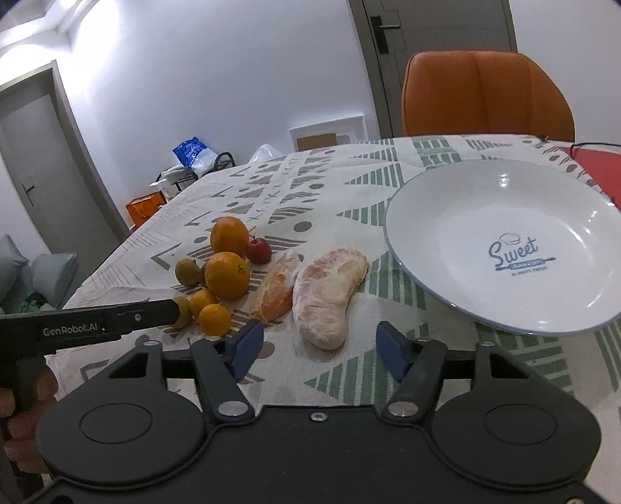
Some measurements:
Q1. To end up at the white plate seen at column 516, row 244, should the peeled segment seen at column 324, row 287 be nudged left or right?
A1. right

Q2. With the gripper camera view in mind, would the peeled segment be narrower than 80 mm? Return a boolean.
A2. true

